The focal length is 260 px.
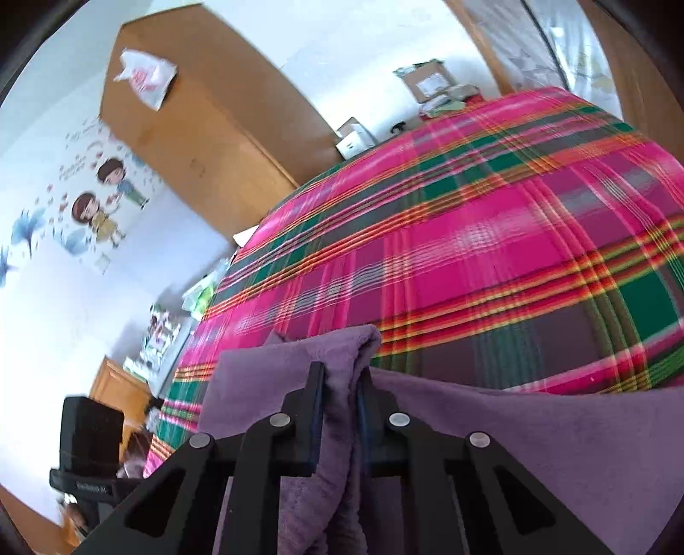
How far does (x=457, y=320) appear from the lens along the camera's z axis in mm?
150

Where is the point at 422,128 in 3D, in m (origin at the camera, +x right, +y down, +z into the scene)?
(0.151, -0.316, 0.390)

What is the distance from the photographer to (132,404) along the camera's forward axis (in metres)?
0.967

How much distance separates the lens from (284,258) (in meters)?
0.374

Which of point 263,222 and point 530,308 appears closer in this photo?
point 530,308

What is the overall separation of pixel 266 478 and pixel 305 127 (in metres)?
1.451

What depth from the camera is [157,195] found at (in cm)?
128.3

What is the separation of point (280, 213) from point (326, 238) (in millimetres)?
281

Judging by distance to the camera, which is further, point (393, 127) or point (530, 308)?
point (393, 127)

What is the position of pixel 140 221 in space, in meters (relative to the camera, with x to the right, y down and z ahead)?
(-1.225, -0.482, 1.213)

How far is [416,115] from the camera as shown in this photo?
1055 millimetres

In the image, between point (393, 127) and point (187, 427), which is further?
point (393, 127)

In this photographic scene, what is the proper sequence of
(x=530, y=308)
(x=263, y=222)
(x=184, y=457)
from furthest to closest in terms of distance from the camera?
(x=263, y=222) > (x=530, y=308) > (x=184, y=457)

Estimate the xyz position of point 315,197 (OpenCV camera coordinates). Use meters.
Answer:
(-0.047, -0.193, 0.470)

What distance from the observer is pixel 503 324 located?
5.02 inches

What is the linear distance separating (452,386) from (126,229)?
69.04 inches

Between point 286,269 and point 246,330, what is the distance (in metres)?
0.097

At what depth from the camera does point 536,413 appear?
7.7 cm

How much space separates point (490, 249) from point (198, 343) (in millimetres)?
454

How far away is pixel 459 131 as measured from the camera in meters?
0.300

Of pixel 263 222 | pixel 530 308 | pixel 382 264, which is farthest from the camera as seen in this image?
pixel 263 222

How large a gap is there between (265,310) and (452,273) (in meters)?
0.226

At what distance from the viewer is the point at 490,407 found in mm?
92
